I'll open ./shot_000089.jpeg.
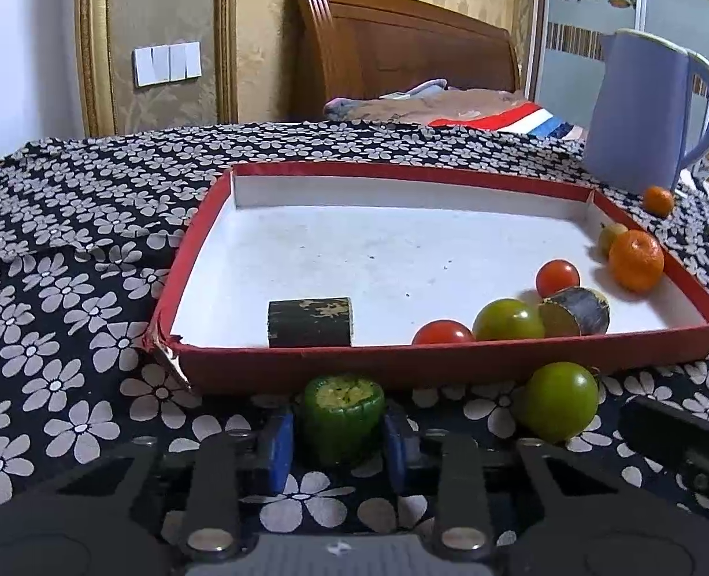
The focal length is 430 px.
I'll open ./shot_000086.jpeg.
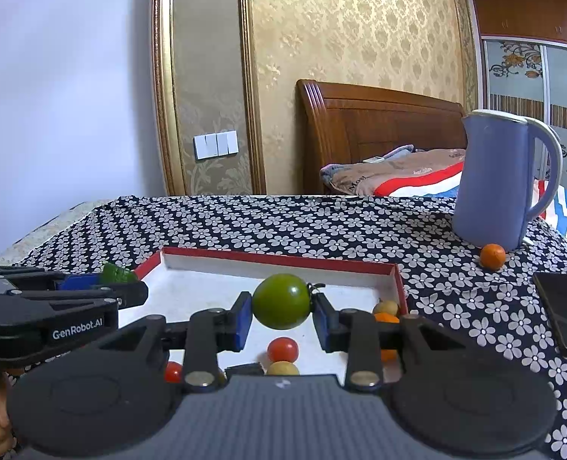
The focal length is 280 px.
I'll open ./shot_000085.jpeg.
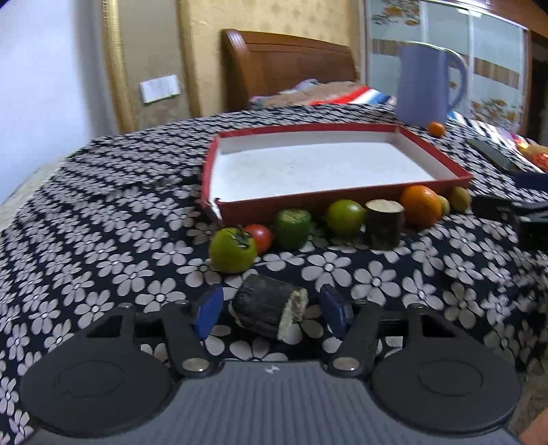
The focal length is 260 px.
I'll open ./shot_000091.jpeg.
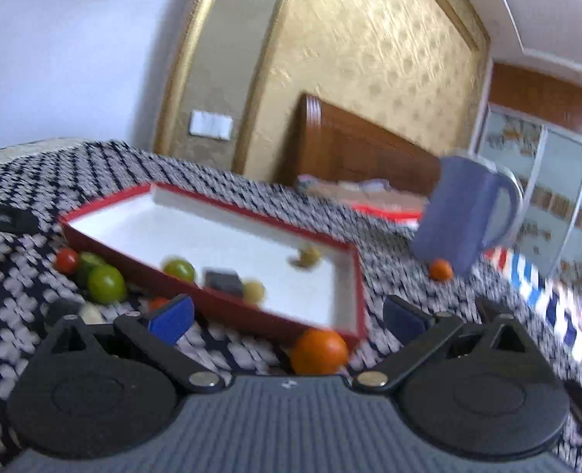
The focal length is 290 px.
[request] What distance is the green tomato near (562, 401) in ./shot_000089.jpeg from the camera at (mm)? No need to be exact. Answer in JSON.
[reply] {"estimate_mm": 154}
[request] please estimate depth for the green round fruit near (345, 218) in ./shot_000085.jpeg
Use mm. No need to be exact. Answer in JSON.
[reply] {"estimate_mm": 210}
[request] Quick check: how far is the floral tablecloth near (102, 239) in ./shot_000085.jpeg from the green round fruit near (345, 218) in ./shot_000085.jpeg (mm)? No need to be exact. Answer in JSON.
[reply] {"estimate_mm": 250}
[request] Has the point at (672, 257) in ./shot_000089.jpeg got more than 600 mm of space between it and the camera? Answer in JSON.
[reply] {"estimate": false}
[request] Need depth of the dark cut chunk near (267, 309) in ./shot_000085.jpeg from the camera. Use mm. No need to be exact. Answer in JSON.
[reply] {"estimate_mm": 133}
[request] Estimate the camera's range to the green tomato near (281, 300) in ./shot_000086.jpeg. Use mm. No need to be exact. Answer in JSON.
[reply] {"estimate_mm": 131}
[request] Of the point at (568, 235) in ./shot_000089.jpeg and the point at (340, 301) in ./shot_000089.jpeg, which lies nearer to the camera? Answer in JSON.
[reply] {"estimate": "point at (340, 301) in ./shot_000089.jpeg"}
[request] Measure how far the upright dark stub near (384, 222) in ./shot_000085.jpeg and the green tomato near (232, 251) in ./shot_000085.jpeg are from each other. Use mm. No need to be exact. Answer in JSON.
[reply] {"estimate_mm": 120}
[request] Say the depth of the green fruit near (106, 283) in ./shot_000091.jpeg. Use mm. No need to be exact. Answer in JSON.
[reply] {"estimate_mm": 196}
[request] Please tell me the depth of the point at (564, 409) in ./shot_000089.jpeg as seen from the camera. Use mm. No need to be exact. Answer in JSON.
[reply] {"estimate_mm": 153}
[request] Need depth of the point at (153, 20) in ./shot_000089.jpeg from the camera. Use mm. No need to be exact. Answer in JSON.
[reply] {"estimate_mm": 758}
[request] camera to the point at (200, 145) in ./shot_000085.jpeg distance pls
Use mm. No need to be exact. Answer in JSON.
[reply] {"estimate_mm": 441}
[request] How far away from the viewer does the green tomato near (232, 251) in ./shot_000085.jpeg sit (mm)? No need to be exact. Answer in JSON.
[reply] {"estimate_mm": 175}
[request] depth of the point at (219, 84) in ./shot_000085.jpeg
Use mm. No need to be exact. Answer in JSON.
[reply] {"estimate_mm": 1152}
